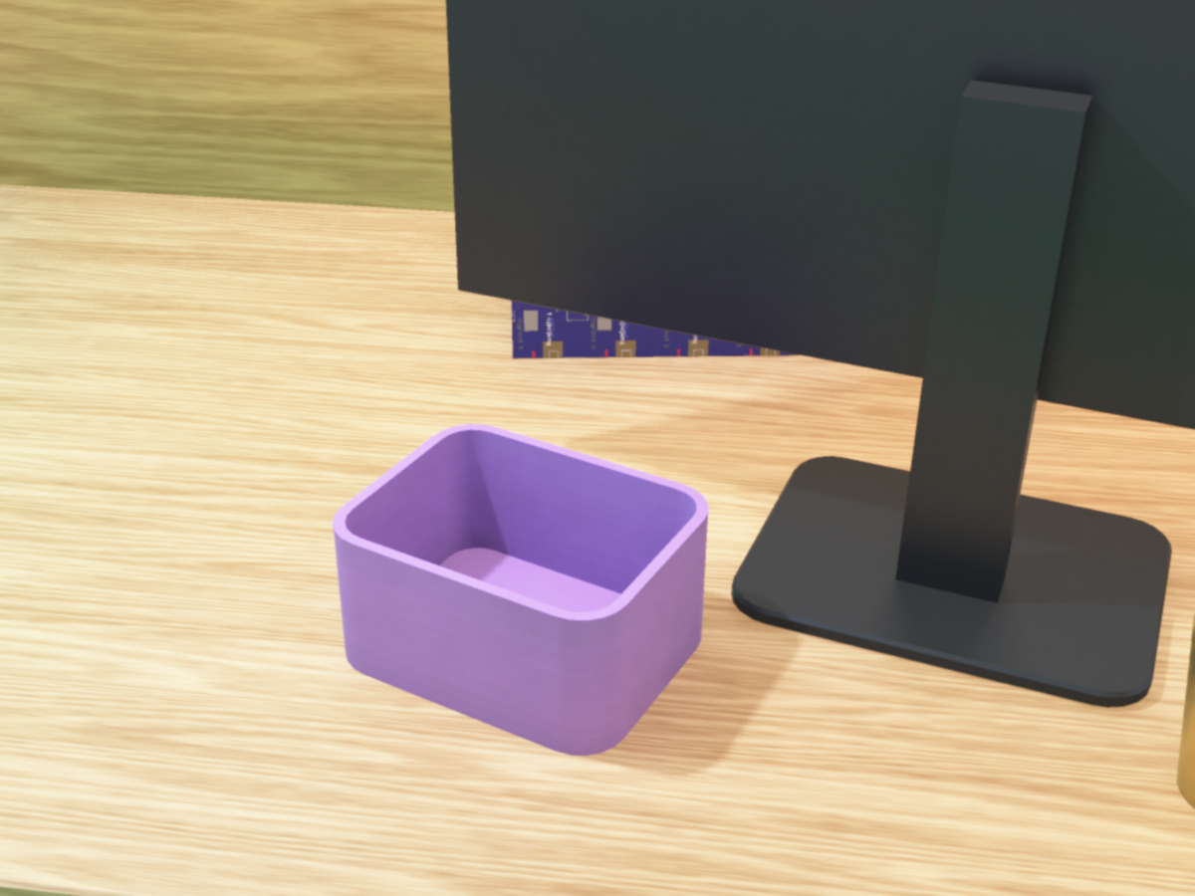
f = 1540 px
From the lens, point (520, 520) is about 84.8 centimeters away.
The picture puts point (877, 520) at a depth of 88.6 centimeters.
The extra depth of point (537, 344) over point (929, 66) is 34.4 centimeters.
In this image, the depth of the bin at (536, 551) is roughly 85.2 centimeters.
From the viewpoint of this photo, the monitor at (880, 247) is 77.5 centimeters away.
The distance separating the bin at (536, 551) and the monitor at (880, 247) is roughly 24.9 centimeters.
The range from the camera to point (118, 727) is 74.5 centimeters.
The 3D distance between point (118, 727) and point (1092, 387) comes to 50.7 centimeters.
